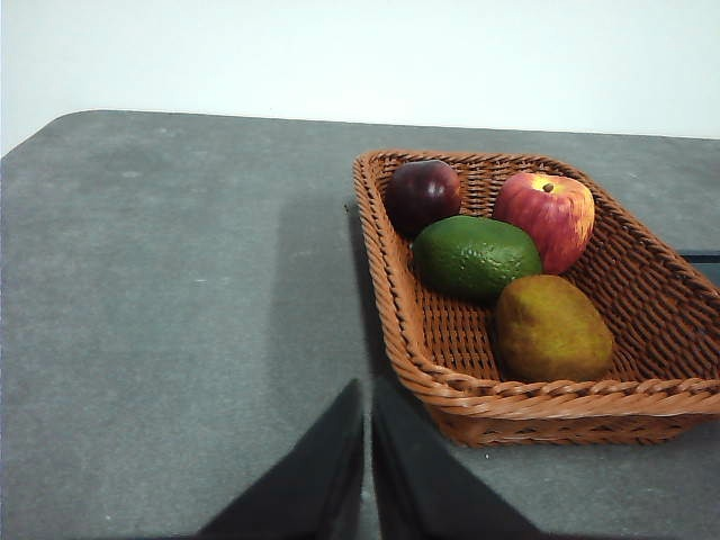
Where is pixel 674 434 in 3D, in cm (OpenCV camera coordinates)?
(16.2, 8.7, 27.2)

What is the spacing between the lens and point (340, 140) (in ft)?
2.141

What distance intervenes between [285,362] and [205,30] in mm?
499

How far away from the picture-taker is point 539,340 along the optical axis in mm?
271

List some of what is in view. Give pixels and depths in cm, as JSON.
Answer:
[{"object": "yellow-brown fruit", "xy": [551, 329], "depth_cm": 27.0}, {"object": "dark plum", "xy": [422, 194], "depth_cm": 39.2}, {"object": "red apple", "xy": [545, 214], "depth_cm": 34.9}, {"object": "green fruit", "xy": [475, 257], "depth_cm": 32.4}, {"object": "wicker basket", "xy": [529, 396], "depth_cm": 22.3}]

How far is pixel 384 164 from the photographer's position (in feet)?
1.432

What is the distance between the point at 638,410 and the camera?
8.95 inches

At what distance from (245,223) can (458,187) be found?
0.185 m

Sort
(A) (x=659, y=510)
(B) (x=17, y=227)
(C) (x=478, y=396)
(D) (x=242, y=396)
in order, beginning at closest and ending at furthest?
(C) (x=478, y=396) → (A) (x=659, y=510) → (D) (x=242, y=396) → (B) (x=17, y=227)

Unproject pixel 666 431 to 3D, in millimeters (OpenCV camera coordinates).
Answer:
(156, 84, 269)

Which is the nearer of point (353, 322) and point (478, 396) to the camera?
point (478, 396)

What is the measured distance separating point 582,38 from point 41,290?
696 mm

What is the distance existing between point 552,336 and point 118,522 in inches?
8.68

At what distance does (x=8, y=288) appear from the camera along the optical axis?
1.121 ft

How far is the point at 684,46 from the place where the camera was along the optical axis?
715 millimetres

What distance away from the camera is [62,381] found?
0.277 meters

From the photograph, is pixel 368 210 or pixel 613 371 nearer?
pixel 613 371

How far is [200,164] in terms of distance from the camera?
0.547 metres
